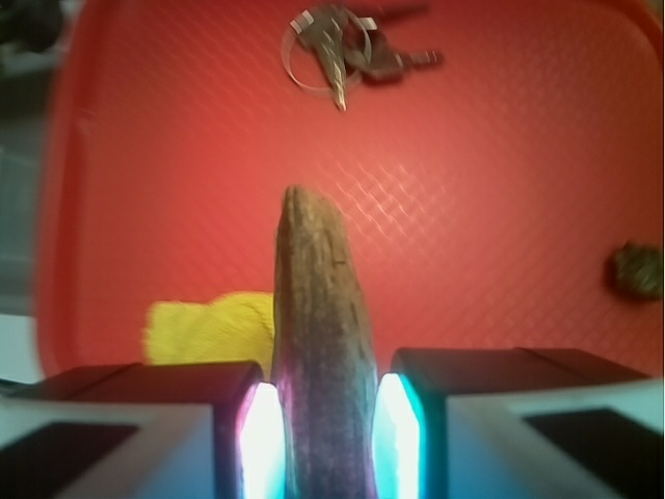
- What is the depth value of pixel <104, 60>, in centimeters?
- That's 20.2 centimeters.
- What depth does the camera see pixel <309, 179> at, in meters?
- 0.193 meters, roughly.
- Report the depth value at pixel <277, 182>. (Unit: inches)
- It's roughly 7.6 inches from the lens.
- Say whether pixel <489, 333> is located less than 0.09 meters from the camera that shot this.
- No
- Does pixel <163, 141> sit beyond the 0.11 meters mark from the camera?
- Yes
